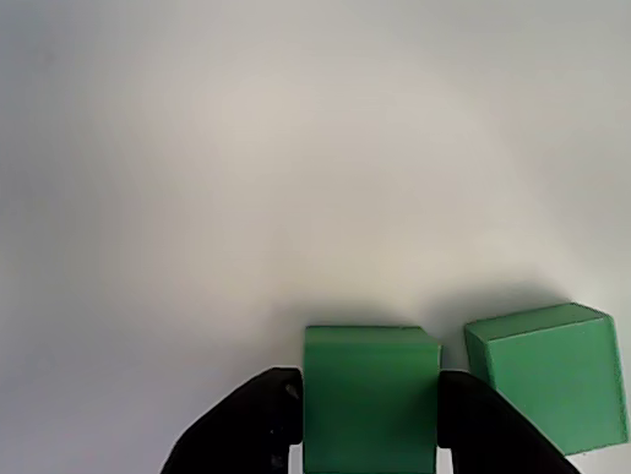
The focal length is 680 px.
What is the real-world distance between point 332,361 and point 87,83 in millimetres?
77

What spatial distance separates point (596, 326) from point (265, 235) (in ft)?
0.220

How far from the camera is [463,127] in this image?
0.135 m

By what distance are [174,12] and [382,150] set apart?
0.053 m

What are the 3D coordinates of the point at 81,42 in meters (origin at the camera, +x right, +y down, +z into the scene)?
(-0.052, -0.043, 0.133)

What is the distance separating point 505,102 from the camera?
135 mm

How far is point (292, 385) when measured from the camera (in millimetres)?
112

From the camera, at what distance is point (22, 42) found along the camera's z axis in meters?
0.133

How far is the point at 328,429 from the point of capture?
11.6 cm

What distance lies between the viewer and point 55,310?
0.131m

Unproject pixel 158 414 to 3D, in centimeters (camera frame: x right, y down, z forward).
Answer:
(-3.3, 3.6, 13.1)

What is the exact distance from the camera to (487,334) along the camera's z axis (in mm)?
122

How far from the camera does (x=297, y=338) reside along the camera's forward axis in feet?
0.435

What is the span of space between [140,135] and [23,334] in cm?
5.0

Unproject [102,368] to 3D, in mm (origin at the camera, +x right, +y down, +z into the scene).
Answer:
(-44, 27, 131)

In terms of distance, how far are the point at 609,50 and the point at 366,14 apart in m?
0.057

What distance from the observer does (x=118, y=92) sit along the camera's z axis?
0.133 metres

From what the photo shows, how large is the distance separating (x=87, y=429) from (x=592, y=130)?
0.127 m
